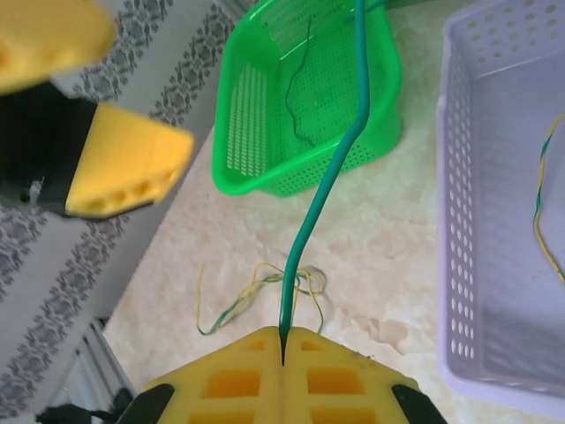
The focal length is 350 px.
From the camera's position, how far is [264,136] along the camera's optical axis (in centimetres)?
56.1

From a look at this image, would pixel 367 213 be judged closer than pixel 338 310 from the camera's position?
No

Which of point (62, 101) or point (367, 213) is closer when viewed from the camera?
point (62, 101)

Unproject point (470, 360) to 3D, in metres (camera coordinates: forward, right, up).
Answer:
(0.262, 0.143, -0.110)

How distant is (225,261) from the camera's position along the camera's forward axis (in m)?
0.532

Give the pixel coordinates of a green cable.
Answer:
[340,150]

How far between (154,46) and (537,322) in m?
0.731

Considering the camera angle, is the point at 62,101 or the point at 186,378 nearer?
the point at 186,378

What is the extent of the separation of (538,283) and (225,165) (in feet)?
1.206

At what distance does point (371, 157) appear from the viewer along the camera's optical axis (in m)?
0.414

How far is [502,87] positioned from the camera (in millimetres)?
358

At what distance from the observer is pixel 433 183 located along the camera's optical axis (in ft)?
1.214

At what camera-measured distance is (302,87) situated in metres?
0.573

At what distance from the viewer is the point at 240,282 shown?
495 millimetres

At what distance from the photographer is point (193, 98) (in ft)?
2.457

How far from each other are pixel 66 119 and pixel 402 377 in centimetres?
19.0

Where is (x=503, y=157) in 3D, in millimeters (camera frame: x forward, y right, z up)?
(332, 213, 56)

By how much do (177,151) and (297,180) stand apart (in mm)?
291
